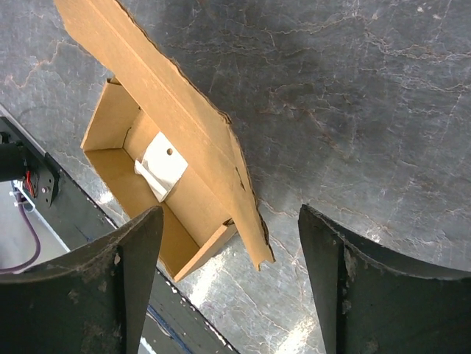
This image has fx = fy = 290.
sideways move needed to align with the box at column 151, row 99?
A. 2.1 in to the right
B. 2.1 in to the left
B
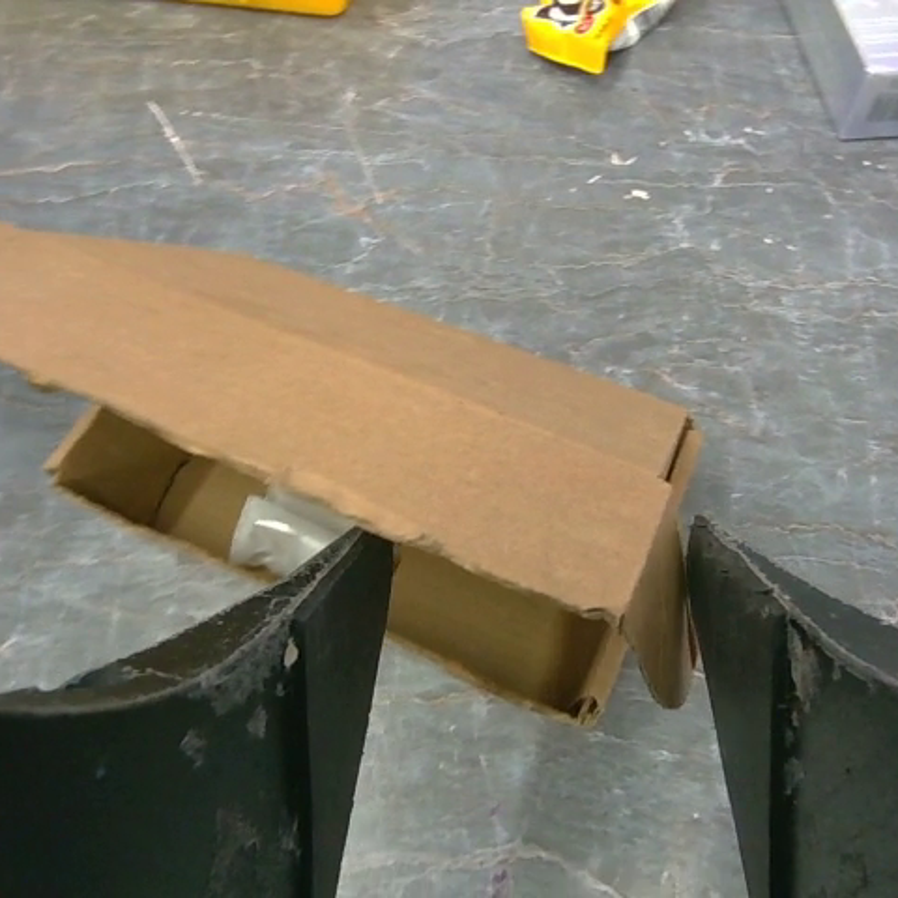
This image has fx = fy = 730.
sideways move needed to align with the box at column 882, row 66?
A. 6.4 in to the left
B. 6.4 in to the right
B
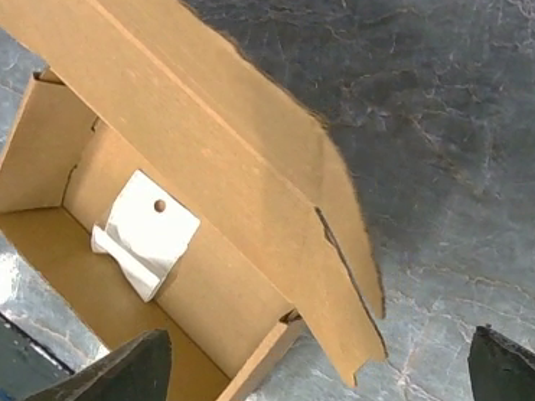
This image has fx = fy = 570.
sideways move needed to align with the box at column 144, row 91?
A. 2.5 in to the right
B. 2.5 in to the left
B
